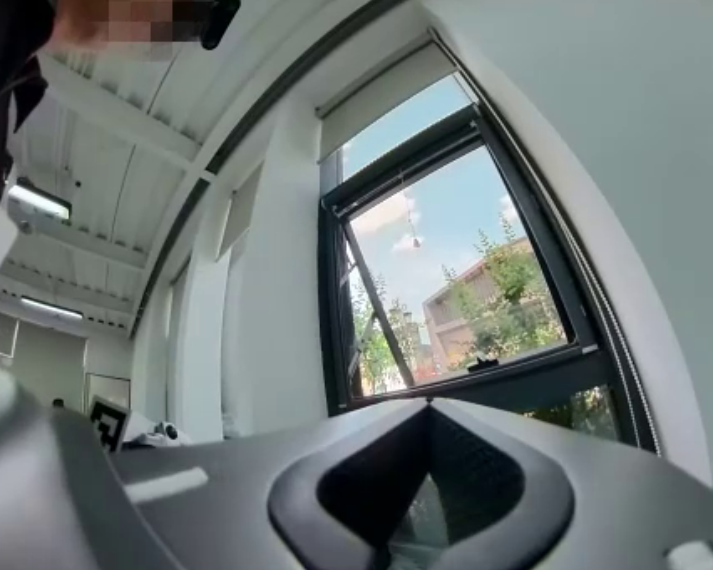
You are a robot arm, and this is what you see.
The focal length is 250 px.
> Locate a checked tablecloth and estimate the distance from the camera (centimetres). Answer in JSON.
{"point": null, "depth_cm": null}
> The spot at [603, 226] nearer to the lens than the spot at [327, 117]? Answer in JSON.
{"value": true}
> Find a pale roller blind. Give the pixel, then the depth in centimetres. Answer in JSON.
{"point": [387, 92], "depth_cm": 96.9}
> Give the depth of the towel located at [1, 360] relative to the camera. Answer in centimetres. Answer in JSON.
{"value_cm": null}
